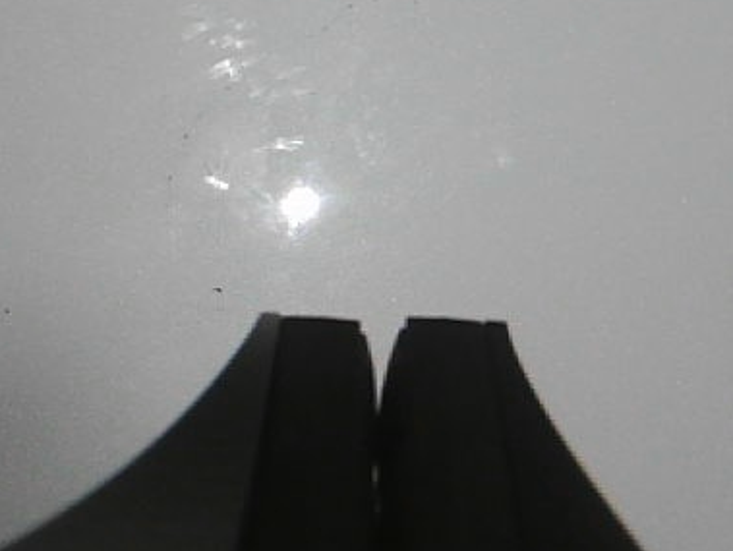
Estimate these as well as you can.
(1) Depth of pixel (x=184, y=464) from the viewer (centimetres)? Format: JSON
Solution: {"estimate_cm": 8.6}
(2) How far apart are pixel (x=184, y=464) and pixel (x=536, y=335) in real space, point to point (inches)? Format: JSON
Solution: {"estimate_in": 10.8}
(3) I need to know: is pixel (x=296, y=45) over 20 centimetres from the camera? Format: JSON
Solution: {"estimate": true}
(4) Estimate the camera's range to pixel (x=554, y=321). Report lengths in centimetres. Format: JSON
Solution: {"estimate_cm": 35.2}
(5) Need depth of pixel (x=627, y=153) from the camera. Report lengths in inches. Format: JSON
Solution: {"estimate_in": 15.3}
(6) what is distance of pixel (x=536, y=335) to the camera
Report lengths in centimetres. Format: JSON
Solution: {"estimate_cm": 34.9}
